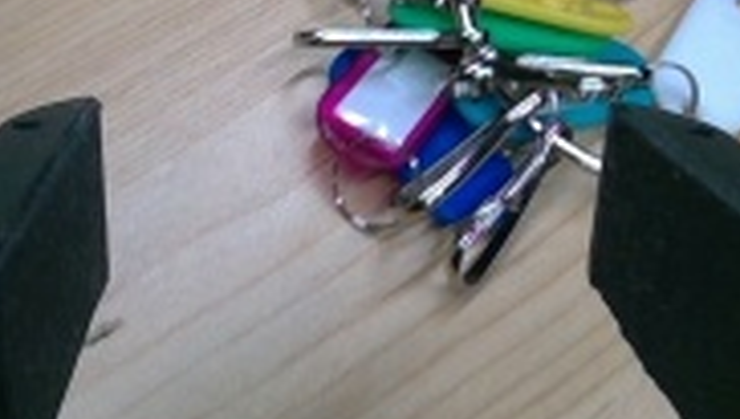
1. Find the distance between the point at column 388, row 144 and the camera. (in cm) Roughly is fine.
Approx. 17cm
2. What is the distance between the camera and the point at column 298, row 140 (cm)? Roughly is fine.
Approx. 18cm
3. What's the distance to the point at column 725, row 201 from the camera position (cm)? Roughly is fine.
Approx. 8cm
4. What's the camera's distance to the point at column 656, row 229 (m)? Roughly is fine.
Approx. 0.09m
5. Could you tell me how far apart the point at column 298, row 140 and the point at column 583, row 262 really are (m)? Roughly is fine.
Approx. 0.06m
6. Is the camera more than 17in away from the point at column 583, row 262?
No
